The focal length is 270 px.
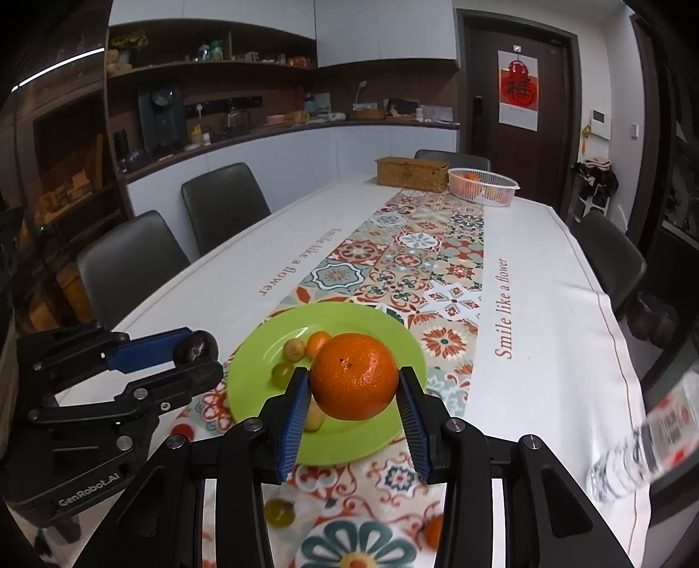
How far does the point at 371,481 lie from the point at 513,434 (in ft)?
0.49

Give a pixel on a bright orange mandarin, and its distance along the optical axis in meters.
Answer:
[355, 382], 0.102 meters

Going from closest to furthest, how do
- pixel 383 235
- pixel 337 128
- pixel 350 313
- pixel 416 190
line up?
pixel 350 313 < pixel 383 235 < pixel 416 190 < pixel 337 128

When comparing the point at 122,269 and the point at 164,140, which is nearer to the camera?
the point at 122,269

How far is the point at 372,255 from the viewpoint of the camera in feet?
1.67

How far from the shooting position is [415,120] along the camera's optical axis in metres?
1.56

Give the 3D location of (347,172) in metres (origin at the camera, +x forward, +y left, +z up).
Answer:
(1.882, 0.050, 0.970)

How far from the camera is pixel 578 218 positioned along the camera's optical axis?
1.40 metres

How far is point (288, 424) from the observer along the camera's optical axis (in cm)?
7.9

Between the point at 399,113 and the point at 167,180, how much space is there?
5.305 ft

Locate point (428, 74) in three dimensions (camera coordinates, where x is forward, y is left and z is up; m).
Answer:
(1.405, -0.550, 1.668)

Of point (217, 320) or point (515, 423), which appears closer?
point (515, 423)

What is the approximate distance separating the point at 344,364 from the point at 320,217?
0.64m

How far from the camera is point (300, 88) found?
172.7cm

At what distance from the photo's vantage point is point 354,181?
99.9 centimetres

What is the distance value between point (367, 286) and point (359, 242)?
16.0cm

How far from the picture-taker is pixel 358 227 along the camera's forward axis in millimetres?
617

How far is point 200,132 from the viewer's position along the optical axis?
3.612 feet
